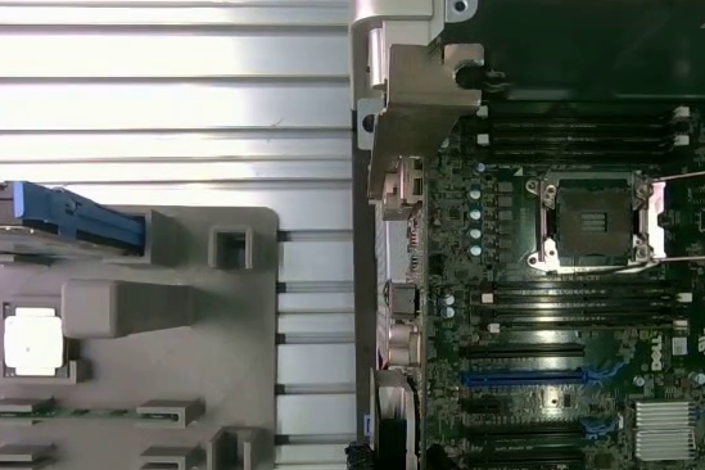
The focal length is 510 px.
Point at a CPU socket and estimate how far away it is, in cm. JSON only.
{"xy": [597, 216], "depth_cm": 37.7}
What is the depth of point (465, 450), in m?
0.381
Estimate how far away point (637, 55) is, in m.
0.303
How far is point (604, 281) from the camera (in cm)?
37.9
